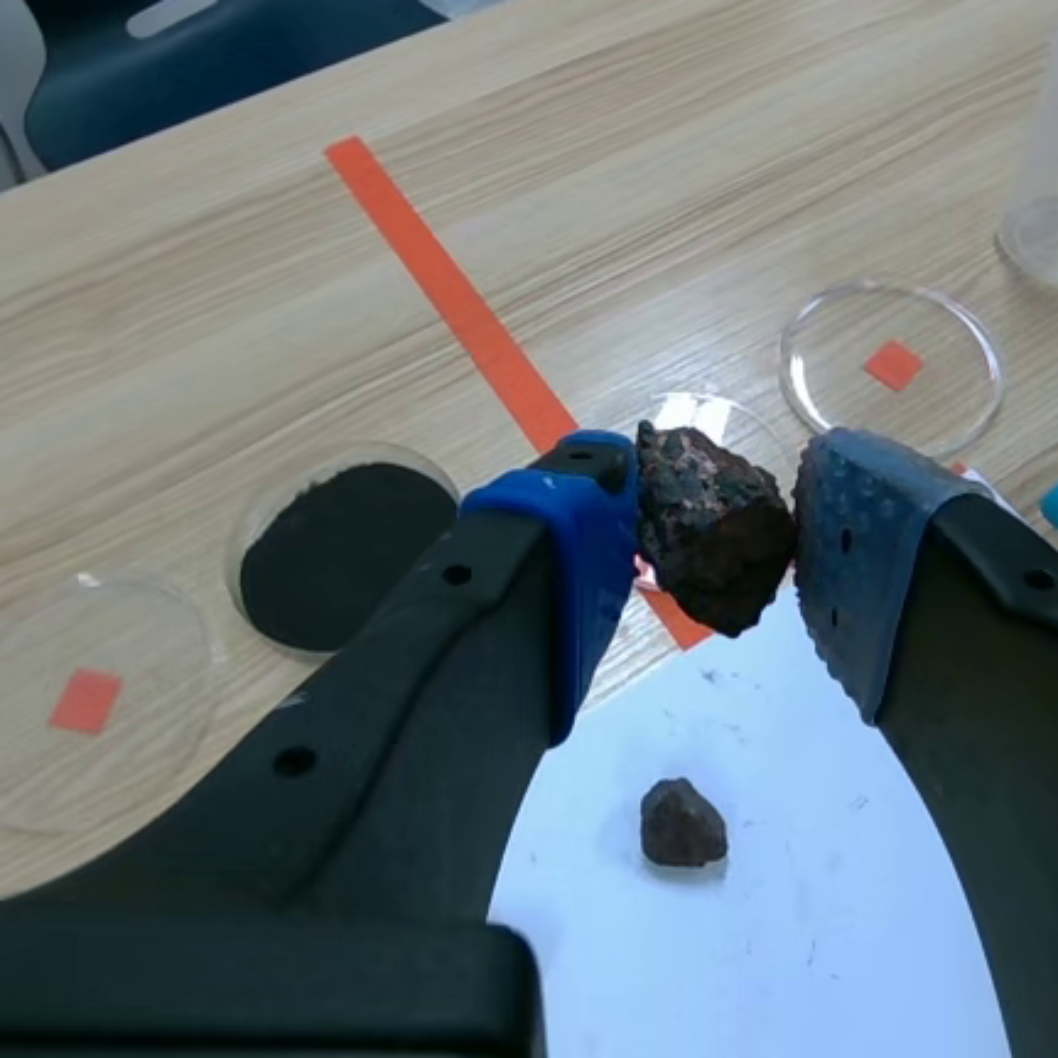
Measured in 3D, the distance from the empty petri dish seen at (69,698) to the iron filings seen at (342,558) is 103 millimetres.
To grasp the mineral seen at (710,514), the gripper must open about 24 millimetres.
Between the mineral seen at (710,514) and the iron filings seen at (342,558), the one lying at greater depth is the iron filings.
